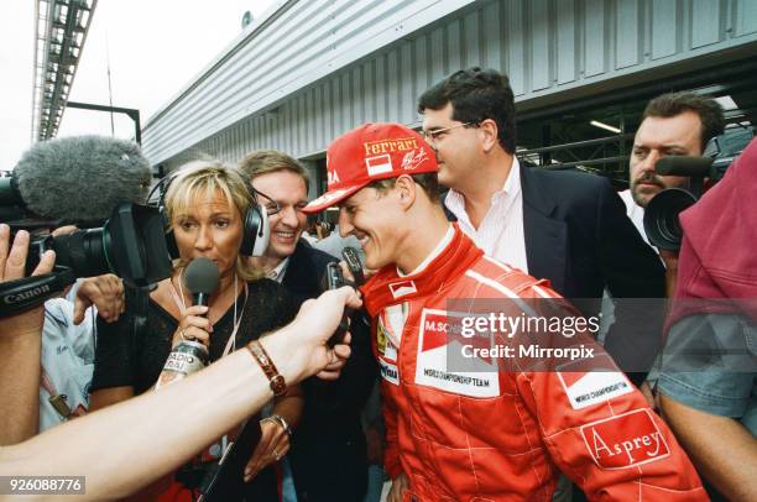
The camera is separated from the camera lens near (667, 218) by 80 cm.
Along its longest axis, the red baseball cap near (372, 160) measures 24 cm.
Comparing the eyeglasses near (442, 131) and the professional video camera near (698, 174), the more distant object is the eyeglasses.
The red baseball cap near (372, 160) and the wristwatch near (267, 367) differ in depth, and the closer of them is the wristwatch.
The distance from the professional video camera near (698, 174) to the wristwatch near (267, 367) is 72 cm.
